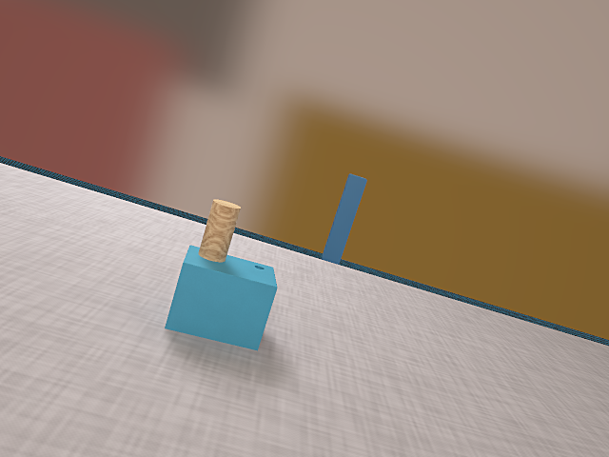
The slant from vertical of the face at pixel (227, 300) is 0°.
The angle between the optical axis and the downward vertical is 80°.
